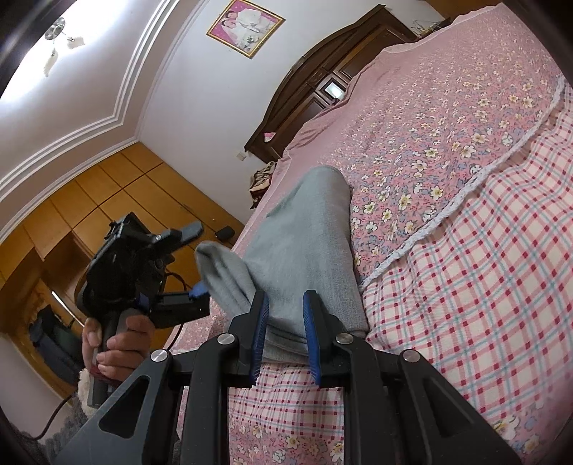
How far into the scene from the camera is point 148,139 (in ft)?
7.00

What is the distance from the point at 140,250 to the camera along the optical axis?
172 millimetres

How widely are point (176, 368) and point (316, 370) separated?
54 mm

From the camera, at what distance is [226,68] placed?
1566 mm

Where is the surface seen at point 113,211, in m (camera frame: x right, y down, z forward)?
(-1.658, -0.274, 1.617)

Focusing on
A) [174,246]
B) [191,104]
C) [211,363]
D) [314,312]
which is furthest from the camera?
[191,104]

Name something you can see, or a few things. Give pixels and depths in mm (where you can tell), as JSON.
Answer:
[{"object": "pants", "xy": [308, 243]}, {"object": "wooden headboard", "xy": [322, 72], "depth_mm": 1419}]

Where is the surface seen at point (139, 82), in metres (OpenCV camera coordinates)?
(-1.610, -1.728, 1.525)

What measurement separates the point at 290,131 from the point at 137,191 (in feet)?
5.44

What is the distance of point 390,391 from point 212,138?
7.815ft

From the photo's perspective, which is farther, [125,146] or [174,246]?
[125,146]

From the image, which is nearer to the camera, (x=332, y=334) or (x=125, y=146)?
(x=332, y=334)

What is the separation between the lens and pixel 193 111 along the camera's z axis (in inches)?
73.68

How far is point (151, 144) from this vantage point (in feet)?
7.12

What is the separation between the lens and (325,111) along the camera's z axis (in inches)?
53.83

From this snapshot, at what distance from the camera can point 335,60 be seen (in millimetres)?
1329

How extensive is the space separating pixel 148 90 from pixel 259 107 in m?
1.46

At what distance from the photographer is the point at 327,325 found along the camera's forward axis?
9.1 centimetres
